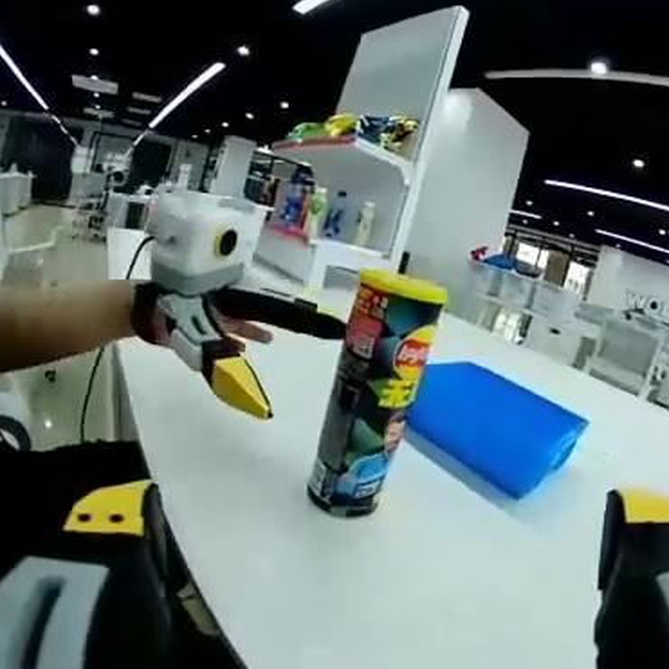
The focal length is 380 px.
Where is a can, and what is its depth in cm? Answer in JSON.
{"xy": [394, 316], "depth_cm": 25.3}
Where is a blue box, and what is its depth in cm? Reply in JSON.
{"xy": [507, 433], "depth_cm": 39.0}
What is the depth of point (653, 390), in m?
2.013
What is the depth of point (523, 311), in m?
2.704
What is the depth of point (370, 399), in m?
0.265
